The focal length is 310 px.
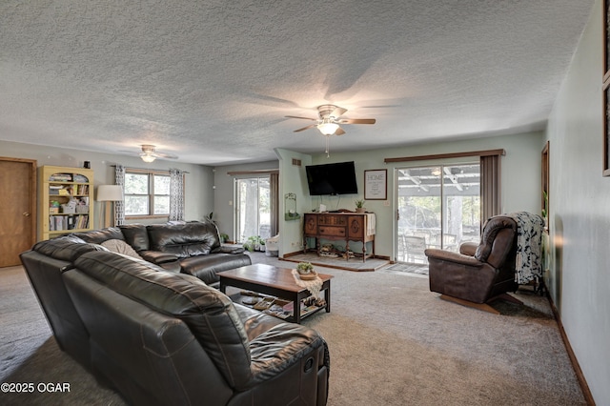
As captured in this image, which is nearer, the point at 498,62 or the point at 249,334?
the point at 249,334

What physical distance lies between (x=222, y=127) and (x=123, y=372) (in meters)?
3.65

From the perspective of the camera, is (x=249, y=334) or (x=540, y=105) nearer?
(x=249, y=334)

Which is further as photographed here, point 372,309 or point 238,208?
point 238,208

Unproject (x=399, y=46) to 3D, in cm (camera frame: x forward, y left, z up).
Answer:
(219, -67, 110)

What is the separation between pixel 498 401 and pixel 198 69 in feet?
10.5

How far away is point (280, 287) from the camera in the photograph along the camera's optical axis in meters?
3.02

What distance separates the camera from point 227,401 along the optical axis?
4.03 ft

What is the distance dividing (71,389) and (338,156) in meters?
5.99

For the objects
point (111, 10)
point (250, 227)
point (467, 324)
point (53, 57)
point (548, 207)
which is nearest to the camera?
point (111, 10)

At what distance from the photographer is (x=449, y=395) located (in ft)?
6.52

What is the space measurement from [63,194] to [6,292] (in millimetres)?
2464

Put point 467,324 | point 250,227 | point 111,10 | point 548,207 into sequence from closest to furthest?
point 111,10 → point 467,324 → point 548,207 → point 250,227

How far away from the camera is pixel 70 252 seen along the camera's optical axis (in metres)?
1.97

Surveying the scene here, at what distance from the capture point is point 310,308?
328 cm

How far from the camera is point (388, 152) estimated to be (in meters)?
6.38

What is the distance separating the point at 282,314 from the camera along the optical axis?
10.3 ft

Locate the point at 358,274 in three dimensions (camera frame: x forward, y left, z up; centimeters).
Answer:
(526, -91, -122)

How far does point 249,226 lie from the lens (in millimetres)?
8773

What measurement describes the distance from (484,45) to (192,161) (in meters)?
7.61

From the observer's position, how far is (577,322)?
2.30m

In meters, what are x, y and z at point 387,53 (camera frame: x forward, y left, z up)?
(2.29, -0.61, 1.10)

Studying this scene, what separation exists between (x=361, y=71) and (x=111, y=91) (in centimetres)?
248
